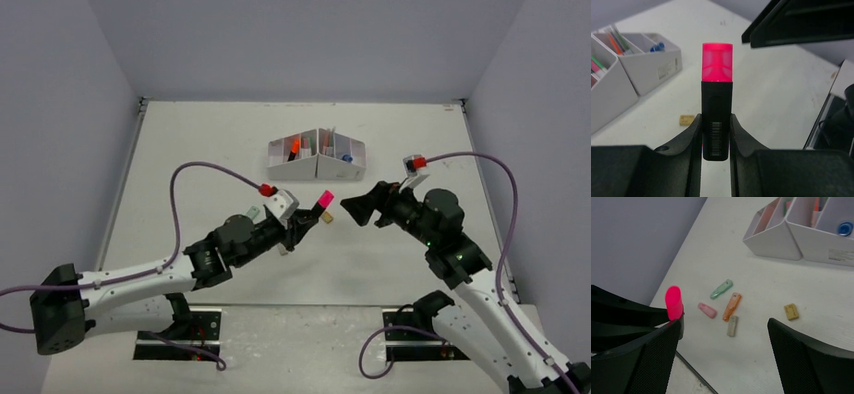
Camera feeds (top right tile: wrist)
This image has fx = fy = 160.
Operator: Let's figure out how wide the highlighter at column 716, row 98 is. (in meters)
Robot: 0.024 meters
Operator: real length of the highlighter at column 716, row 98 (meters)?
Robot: 0.096 meters
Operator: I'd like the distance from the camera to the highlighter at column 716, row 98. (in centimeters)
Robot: 12.7 centimeters
